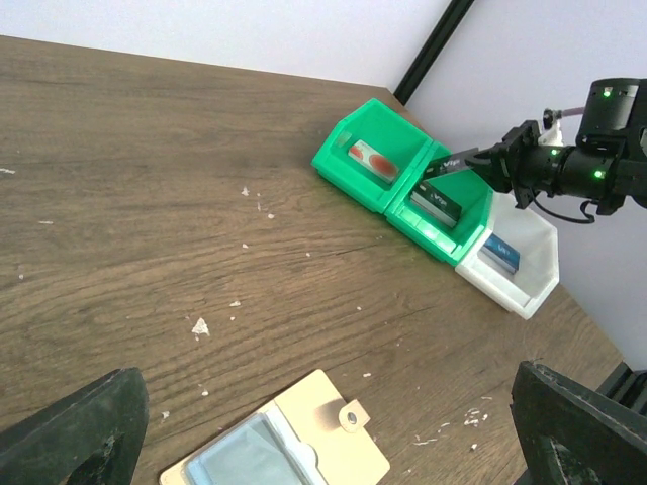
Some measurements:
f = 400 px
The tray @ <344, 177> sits 54.1 cm from the camera.
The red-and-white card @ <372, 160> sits 65.4 cm from the camera.
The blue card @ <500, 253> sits 63.7 cm from the camera.
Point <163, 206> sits 41.7 cm from the camera.
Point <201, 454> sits 28.0 cm from the camera.
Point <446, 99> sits 87.1 cm from the camera.
